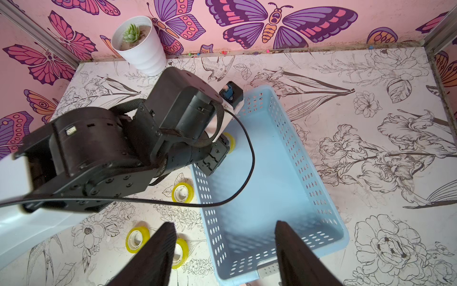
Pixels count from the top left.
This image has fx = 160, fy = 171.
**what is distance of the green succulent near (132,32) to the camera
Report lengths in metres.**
0.456 metres

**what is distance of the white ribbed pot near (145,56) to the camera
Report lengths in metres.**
0.466 metres

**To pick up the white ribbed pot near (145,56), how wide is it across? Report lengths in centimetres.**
11.3 centimetres

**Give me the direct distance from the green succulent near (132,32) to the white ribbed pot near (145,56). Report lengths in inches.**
2.6 inches

